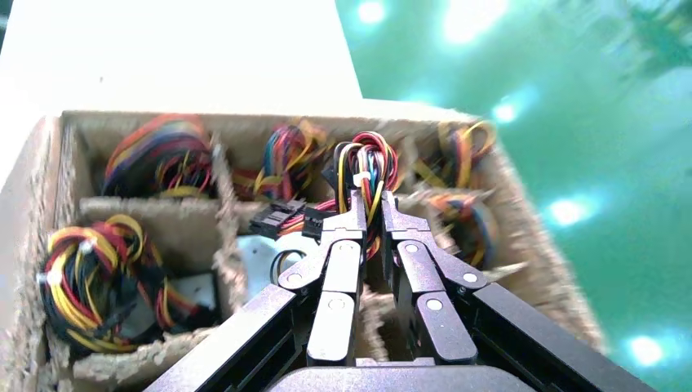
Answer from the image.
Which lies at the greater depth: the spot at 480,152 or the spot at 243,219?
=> the spot at 480,152
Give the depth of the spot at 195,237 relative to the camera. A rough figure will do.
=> 11 inches
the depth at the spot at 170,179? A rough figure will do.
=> 11 inches
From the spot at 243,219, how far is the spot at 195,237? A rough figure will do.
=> 2 inches
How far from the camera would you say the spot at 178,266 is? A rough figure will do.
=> 12 inches
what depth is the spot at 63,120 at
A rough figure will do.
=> 9 inches
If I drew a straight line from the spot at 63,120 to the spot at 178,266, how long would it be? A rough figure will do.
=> 5 inches
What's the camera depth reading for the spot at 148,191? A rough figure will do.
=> 11 inches
